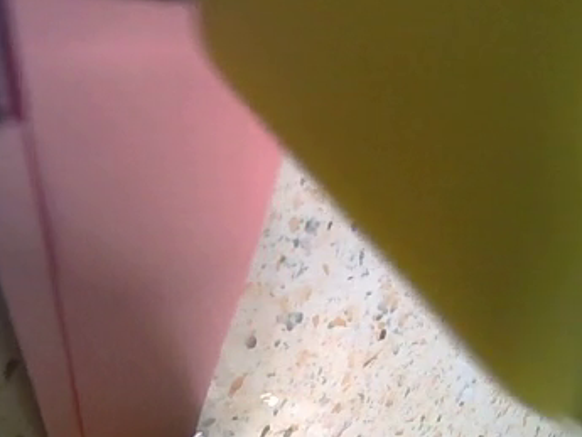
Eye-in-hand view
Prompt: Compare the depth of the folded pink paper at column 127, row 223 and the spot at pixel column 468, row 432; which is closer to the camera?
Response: The folded pink paper at column 127, row 223

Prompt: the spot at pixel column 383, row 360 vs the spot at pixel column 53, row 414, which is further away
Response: The spot at pixel column 383, row 360

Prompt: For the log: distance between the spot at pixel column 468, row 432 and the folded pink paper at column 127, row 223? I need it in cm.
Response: Around 13.1 centimetres

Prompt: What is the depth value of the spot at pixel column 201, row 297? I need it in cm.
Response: Around 8.0 centimetres

